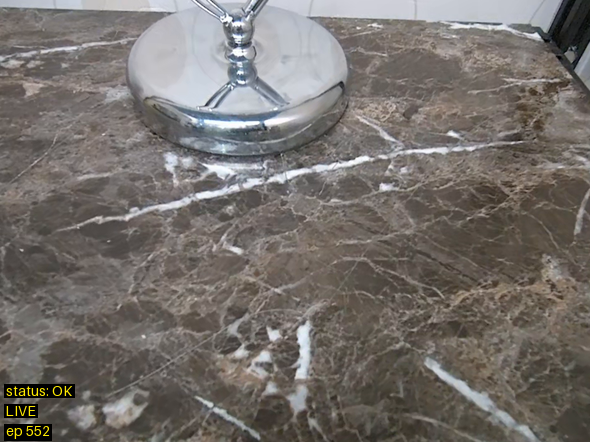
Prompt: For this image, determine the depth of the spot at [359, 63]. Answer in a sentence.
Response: The spot at [359, 63] appears at a camera distance of 33.0 cm.

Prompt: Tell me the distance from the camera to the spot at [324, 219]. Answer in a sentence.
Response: The range from the camera to the spot at [324, 219] is 22.5 cm.

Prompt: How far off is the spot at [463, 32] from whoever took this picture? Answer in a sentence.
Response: By my estimate, the spot at [463, 32] is 37.2 cm from the camera.

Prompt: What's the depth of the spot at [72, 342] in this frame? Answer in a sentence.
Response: The range from the camera to the spot at [72, 342] is 17.6 cm.

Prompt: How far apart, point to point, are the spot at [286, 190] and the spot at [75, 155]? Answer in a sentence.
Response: The segment joining the spot at [286, 190] and the spot at [75, 155] has a length of 12.2 cm.

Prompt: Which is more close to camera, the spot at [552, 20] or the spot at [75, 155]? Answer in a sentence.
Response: Of the spot at [552, 20] and the spot at [75, 155], the camera is closer to the spot at [75, 155].

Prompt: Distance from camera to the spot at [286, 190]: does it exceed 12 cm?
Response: Yes

